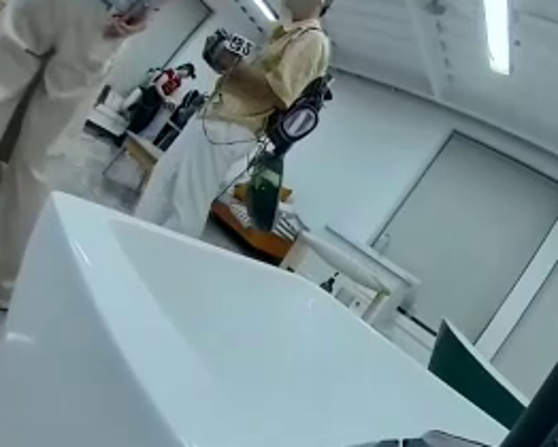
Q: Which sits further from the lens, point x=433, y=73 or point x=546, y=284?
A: point x=433, y=73
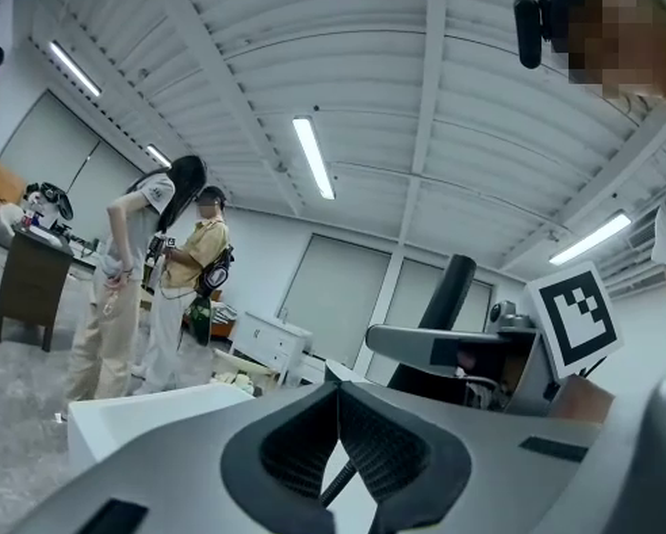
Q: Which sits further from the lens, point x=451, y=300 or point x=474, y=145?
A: point x=474, y=145
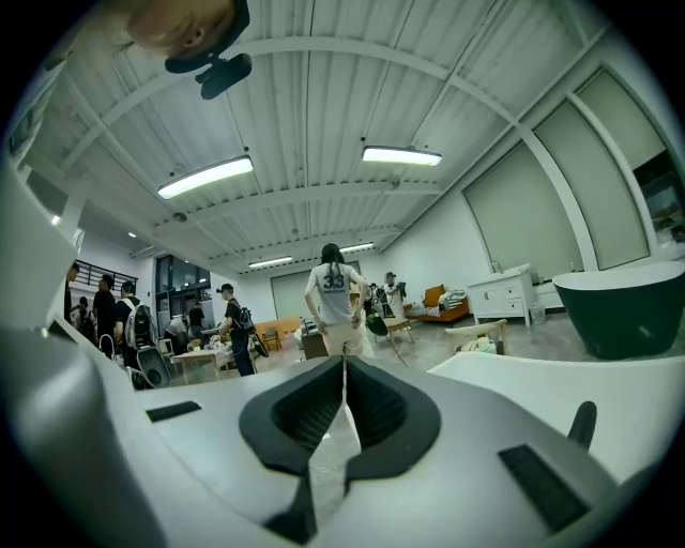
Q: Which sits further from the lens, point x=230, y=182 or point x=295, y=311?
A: point x=295, y=311
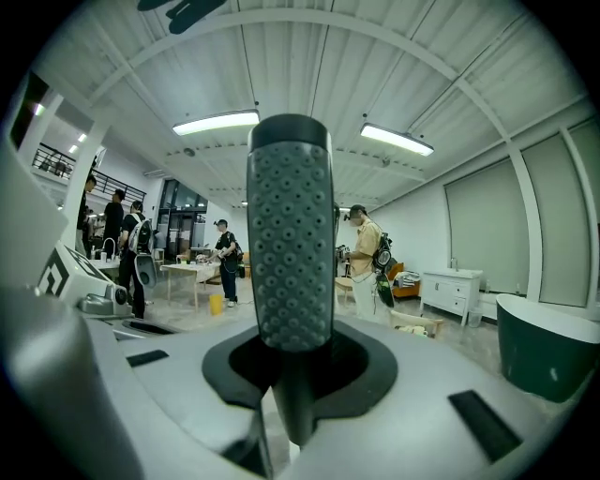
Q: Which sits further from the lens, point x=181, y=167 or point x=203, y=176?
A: point x=203, y=176
